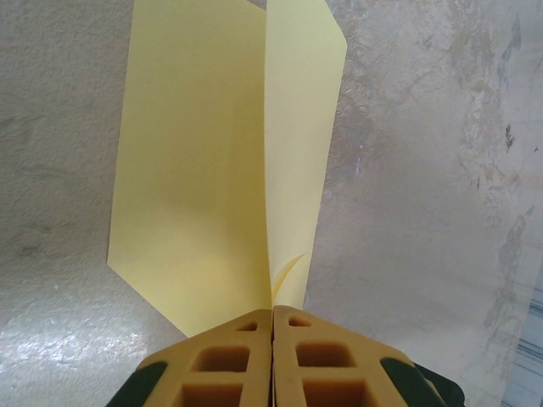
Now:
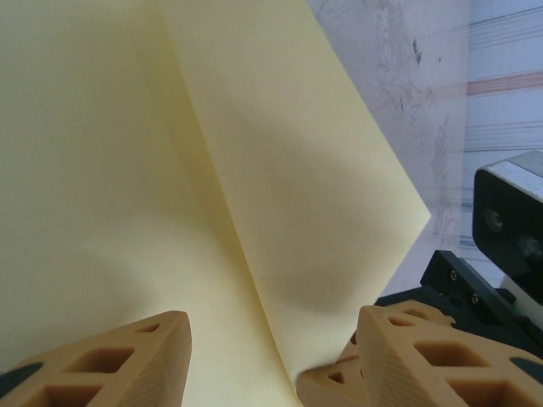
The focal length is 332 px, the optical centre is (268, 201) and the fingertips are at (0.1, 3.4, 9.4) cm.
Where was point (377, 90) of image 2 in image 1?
[454, 163]
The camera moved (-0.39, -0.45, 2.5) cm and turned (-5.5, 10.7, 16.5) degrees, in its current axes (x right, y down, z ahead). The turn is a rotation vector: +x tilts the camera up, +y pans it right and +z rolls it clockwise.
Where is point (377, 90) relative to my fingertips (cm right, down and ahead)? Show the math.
Same point in image 1: (454, 163)
Lens distortion: small
Without the rotation = (454, 163) rotated by (5.5, -10.7, -16.5) degrees = (362, 95)
Parallax in x = 362 - 377 = -15 px
Pixels from centre = 362 - 268 = 94 px
Depth = (focal length · move right - pixels from centre · move ahead) / parallax = (332 · (-0.39) - 94 · 2.5) / (-15) = (-129.48 - 235) / (-15) = -364.48 / (-15) = 24.3 cm
Right of the camera = (x - centre x) · depth / focal length = (377 - 268) · 24.3 / 332 = 8.0 cm
Down from the camera = (y - centre y) · depth / focal length = (90 - 201) · 24.3 / 332 = -8.1 cm
From the fingertips = (right, down, depth) - fingertips = (8.0, -8.1, 24.3) - (0.1, 3.4, 9.4) = (7.9, -11.5, 14.9) cm
Between the fingers? no
